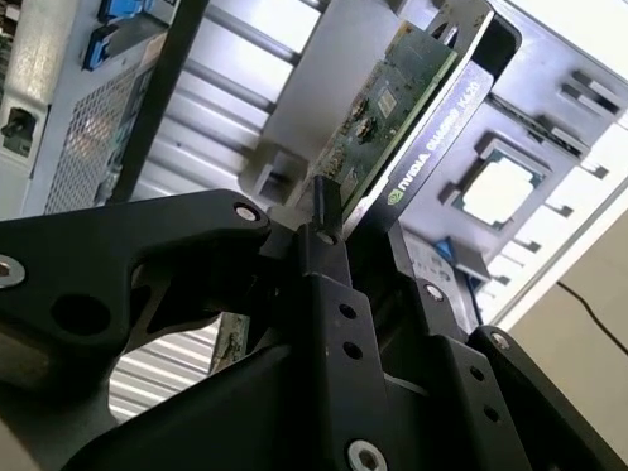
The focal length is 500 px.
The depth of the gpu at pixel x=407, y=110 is 124 millimeters.
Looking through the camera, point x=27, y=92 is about 188 millimeters away.
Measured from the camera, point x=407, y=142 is 123 millimeters away.
